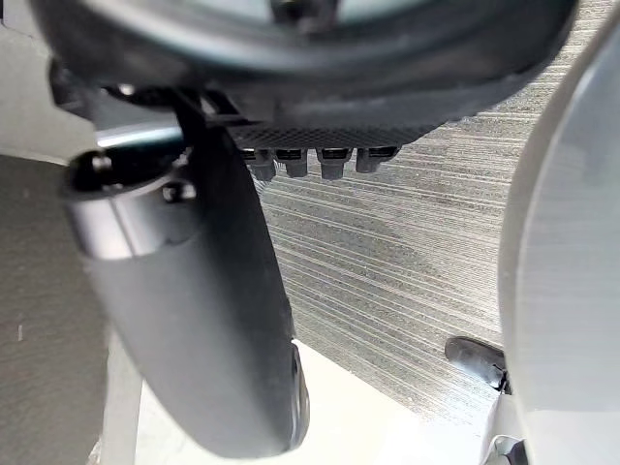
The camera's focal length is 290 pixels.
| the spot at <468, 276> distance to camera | 62.0 centimeters |
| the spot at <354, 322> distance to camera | 77.8 centimeters |
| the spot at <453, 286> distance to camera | 63.8 centimeters |
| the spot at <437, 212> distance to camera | 65.2 centimeters |
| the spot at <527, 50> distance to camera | 4.6 centimeters |
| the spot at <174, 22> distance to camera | 4.1 centimeters |
